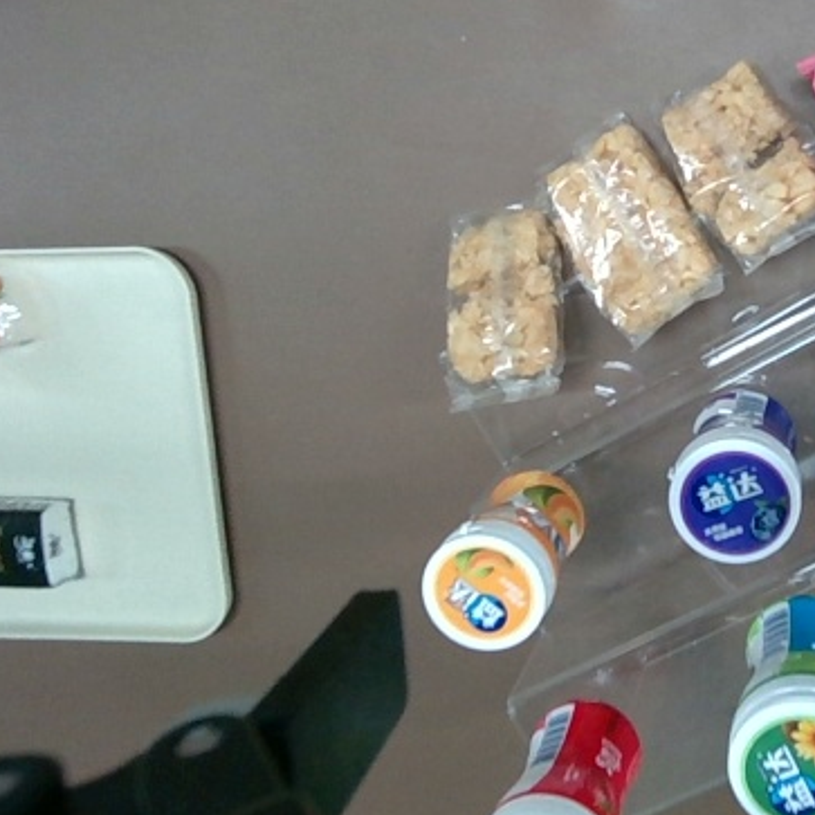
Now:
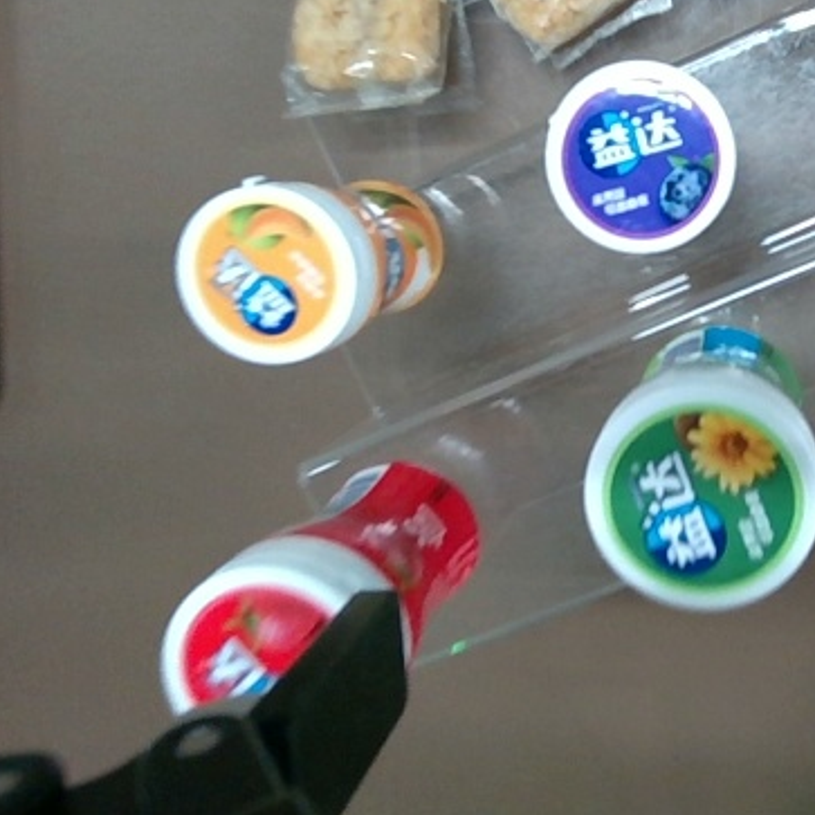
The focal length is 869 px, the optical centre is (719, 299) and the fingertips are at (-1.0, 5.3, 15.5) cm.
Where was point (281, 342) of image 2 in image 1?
[496, 636]
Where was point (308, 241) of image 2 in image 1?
[511, 570]
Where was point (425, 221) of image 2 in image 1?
[572, 501]
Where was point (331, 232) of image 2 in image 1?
[525, 563]
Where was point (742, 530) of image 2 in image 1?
out of view
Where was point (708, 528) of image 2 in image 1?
[810, 790]
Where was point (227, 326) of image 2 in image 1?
[459, 628]
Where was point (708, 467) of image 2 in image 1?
[806, 753]
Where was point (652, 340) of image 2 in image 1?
[750, 605]
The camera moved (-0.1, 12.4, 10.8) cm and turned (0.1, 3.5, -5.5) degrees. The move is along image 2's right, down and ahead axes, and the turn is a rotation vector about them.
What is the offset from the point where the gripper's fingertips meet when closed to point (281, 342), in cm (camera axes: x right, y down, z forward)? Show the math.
Same point in image 1: (496, 636)
Lens distortion: small
Without the rotation = (496, 636) rotated by (-0.1, -3.5, 5.5) degrees = (406, 618)
Shift in y = 618 - 342 = 276 px
Pixels from centre = 618 - 299 = 319 px
Depth = (focal length * move down - pixels from centre * move ahead) / shift = (869 * 12.4 - 319 * 10.8) / 276 = (10775.6 - 3445.2) / 276 = 7330.4 / 276 = 26.6 cm
Right of the camera = (x - centre x) * depth / focal length = (281 - 719) * 26.6 / 869 = -13.4 cm
Down from the camera = (y - centre y) * depth / focal length = (342 - 299) * 26.6 / 869 = 1.3 cm
From the fingertips = (right, down, depth) - fingertips = (-13.4, 1.3, 26.6) - (-1.0, 5.3, 15.5) = (-12.4, -4.0, 11.1) cm
Between the fingers? no
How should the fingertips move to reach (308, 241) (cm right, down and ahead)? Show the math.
Same point in image 1: (511, 570)
Lens distortion: small
Without the rotation = (511, 570) rotated by (-0.1, -3.5, 5.5) degrees = (428, 552)
Shift in y = 552 - 241 = 311 px
Pixels from centre = 552 - 299 = 253 px
Depth = (focal length * move down - pixels from centre * move ahead) / shift = (869 * 12.4 - 253 * 10.8) / 311 = (10775.6 - 2732.4) / 311 = 8043.2 / 311 = 25.9 cm
Right of the camera = (x - centre x) * depth / focal length = (308 - 719) * 25.9 / 869 = -12.2 cm
Down from the camera = (y - centre y) * depth / focal length = (241 - 299) * 25.9 / 869 = -1.7 cm
From the fingertips = (right, down, depth) - fingertips = (-12.2, -1.7, 25.9) - (-1.0, 5.3, 15.5) = (-11.2, -7.0, 10.4) cm
Between the fingers? no
